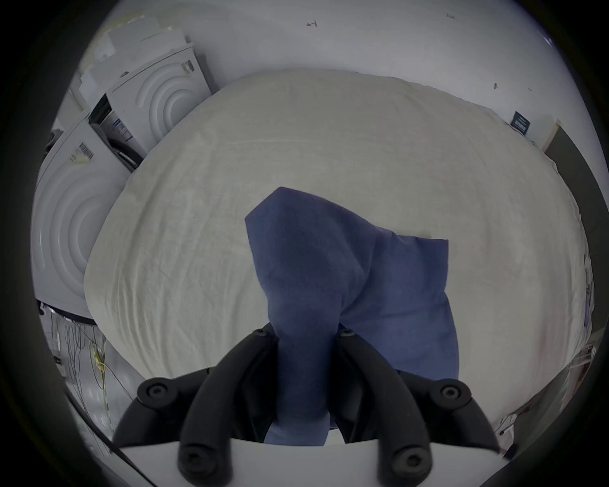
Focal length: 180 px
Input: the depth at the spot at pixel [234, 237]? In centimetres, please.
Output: 22.6
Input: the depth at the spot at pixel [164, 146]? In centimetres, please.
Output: 38.8
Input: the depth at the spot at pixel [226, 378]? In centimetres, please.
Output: 5.1
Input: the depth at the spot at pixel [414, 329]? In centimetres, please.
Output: 15.7
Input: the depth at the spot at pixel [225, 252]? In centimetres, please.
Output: 21.9
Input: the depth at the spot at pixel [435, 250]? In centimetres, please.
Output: 18.1
